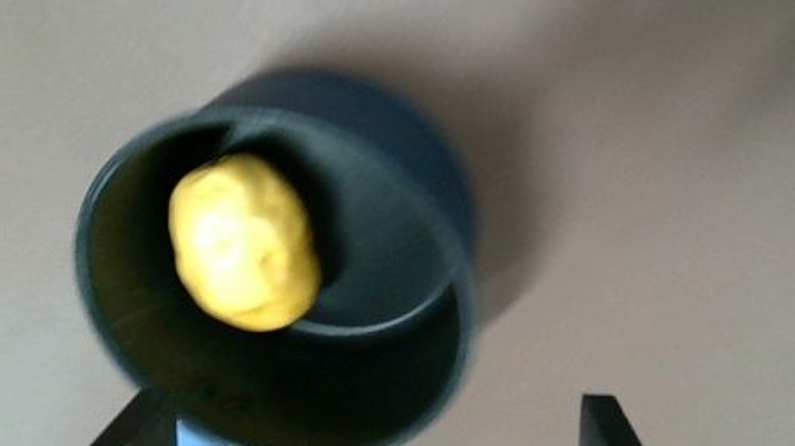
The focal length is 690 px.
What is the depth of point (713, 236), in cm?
33.0
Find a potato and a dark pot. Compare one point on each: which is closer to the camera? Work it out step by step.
Potato: pixel (243, 245), depth: about 29.6 cm
Dark pot: pixel (389, 243), depth: about 35.5 cm
Comparison: 29.6 < 35.5
Answer: potato
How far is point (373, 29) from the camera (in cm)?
32.0
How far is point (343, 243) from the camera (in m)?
0.36
